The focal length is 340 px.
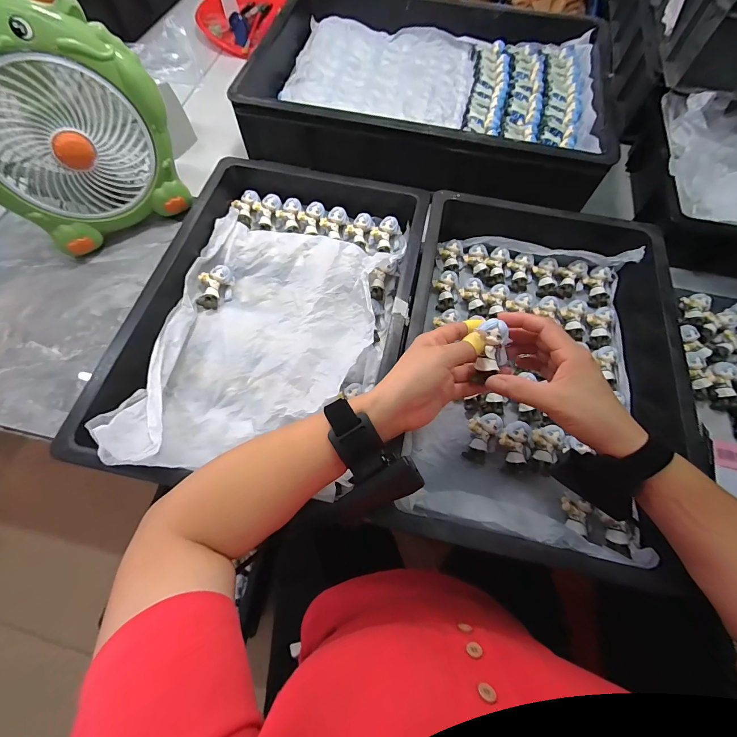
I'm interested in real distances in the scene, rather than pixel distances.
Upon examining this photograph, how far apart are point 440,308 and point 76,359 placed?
1.640ft

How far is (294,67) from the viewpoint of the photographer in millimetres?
636

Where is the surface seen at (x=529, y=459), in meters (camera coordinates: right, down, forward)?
(0.190, 0.107, 0.404)

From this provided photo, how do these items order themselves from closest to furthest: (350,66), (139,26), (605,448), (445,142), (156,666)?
(156,666)
(605,448)
(445,142)
(350,66)
(139,26)

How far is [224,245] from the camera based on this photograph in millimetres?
471

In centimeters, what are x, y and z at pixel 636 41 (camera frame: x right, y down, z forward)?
(49.0, -59.7, 62.8)

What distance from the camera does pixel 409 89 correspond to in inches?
24.32

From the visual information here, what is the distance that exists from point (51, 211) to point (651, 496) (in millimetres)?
743

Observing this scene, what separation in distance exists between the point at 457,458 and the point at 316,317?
0.243 metres

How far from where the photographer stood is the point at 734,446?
0.395m

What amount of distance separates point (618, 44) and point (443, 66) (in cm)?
39.4

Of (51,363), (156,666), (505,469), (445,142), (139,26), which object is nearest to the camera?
(156,666)

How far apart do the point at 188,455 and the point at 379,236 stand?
0.384 metres

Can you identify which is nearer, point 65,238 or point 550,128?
point 65,238

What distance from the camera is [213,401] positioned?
0.403m

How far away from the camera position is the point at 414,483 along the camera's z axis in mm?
298

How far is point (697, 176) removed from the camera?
0.507 metres

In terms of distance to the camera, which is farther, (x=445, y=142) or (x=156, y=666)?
(x=445, y=142)

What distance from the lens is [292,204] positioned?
0.507 meters

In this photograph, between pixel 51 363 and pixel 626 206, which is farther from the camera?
pixel 626 206

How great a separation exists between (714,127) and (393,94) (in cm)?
50.1

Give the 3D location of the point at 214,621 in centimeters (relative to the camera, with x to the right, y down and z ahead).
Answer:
(-9.4, 15.4, 20.9)

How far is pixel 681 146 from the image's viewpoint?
519 millimetres
